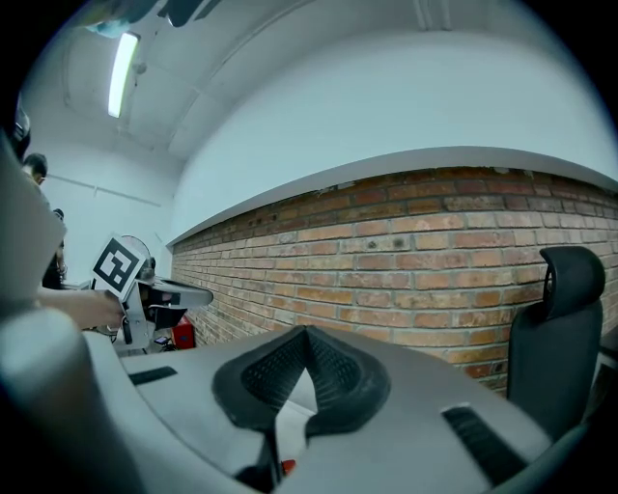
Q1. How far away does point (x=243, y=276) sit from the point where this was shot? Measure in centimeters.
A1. 75.2 cm

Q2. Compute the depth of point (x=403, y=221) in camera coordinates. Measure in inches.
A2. 16.0 in

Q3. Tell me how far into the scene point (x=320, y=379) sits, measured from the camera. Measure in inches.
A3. 3.1 in

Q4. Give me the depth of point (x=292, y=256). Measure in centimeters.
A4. 60.4 cm

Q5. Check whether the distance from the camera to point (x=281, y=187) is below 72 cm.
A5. Yes

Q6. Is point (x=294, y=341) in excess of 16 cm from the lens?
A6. No

